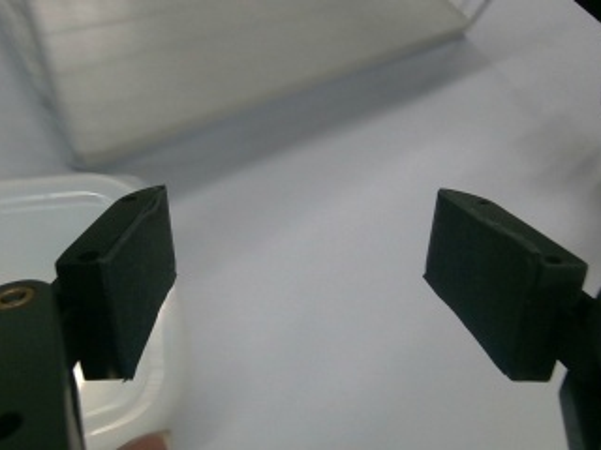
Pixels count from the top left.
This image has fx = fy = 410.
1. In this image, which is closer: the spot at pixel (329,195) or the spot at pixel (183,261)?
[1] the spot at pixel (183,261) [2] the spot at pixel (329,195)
1
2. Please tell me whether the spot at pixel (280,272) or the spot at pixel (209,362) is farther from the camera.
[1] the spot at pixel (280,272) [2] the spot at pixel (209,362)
1
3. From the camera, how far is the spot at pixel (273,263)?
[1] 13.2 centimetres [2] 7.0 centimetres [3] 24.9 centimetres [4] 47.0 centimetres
3
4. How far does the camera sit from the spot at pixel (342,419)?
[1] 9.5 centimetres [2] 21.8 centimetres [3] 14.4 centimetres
2
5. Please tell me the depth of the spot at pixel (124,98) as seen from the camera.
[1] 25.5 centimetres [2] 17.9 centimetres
1
